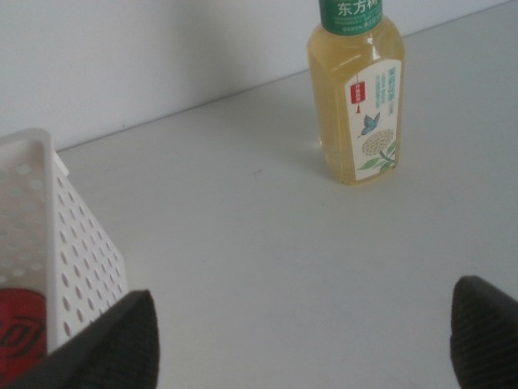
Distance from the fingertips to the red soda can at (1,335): 11.6in.
